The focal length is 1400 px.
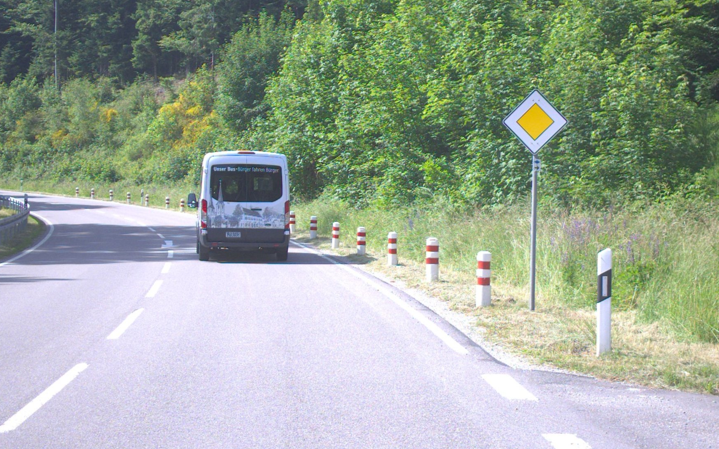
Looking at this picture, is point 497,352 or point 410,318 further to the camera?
point 410,318

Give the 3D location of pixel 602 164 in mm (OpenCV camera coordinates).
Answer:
(5116, -1249, 29603)

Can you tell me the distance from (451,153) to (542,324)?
29.0m

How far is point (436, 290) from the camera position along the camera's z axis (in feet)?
71.7

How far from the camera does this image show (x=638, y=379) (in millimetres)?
11528

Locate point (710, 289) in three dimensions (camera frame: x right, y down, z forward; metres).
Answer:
(3.72, 0.68, 14.90)

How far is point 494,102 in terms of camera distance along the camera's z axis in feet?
114

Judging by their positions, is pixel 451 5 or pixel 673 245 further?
pixel 451 5

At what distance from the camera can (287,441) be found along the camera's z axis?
8724 mm

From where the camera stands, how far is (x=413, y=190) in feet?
145

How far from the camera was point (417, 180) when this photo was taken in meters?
44.7

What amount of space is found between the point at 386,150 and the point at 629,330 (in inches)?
1128

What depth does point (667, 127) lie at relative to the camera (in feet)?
92.4

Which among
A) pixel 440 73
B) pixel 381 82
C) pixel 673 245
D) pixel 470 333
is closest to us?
pixel 470 333

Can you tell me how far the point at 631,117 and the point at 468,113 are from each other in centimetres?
1027

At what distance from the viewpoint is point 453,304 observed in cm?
1918

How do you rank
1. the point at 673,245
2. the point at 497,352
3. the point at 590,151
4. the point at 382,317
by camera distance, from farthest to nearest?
the point at 590,151 > the point at 673,245 > the point at 382,317 > the point at 497,352

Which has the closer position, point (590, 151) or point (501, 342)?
point (501, 342)

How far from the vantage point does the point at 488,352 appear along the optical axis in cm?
1352

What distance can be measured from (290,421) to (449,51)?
34.5 meters

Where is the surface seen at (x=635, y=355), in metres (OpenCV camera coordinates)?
(2.52, 1.19, 12.81)

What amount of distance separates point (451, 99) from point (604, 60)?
19.8ft

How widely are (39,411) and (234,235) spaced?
65.5 feet
